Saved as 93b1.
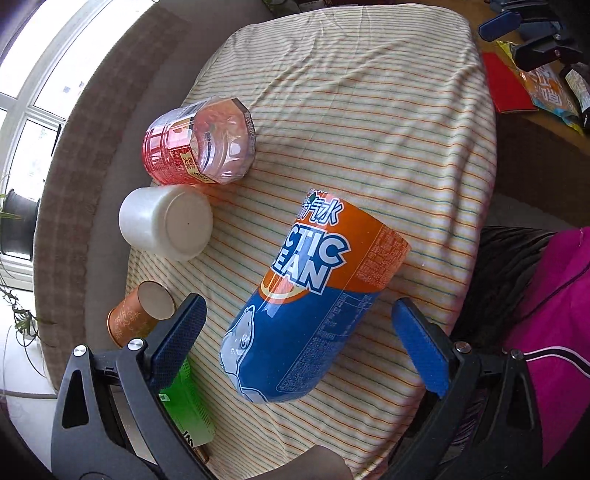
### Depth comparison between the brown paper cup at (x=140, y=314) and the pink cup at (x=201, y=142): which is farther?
brown paper cup

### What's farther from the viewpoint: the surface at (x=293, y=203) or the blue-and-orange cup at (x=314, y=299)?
surface at (x=293, y=203)

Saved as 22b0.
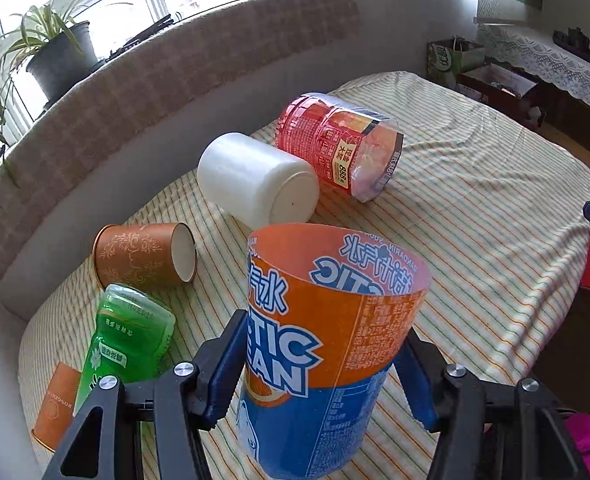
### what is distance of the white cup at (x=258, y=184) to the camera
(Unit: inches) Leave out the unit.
7.5

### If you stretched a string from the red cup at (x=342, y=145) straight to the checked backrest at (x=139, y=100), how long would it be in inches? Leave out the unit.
13.0

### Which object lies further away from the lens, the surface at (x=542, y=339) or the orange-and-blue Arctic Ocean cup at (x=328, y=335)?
surface at (x=542, y=339)

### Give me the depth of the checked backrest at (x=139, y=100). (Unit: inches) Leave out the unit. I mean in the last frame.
12.7

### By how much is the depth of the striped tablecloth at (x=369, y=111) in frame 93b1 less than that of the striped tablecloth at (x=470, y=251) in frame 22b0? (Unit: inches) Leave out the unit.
1.0

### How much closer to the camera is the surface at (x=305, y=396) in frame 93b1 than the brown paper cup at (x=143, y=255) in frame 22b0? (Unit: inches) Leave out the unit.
2.0

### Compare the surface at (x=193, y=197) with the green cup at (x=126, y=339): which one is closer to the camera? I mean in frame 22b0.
green cup at (x=126, y=339)

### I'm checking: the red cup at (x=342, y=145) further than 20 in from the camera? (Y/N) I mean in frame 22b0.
N.

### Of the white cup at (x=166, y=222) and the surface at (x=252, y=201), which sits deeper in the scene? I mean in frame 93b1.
surface at (x=252, y=201)

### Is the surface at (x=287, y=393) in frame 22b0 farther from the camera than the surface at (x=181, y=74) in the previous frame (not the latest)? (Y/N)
N.

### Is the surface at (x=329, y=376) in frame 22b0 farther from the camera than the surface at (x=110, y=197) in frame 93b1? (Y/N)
N.

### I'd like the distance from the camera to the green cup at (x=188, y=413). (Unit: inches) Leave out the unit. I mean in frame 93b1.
6.1

